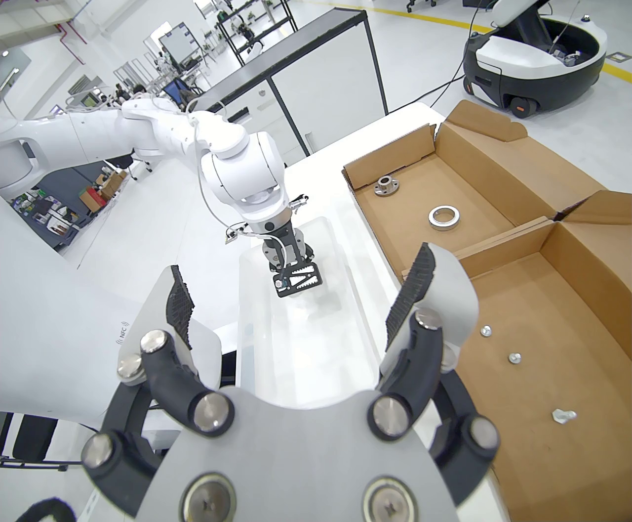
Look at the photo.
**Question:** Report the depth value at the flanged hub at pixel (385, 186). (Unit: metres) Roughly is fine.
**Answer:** 0.5

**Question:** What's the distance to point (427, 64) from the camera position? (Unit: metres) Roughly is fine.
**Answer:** 2.1

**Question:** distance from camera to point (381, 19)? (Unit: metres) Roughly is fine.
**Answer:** 3.4

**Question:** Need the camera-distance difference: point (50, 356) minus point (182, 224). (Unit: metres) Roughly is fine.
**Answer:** -2.2

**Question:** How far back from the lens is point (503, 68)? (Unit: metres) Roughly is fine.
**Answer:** 1.2

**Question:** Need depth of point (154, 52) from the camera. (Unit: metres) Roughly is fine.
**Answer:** 4.5

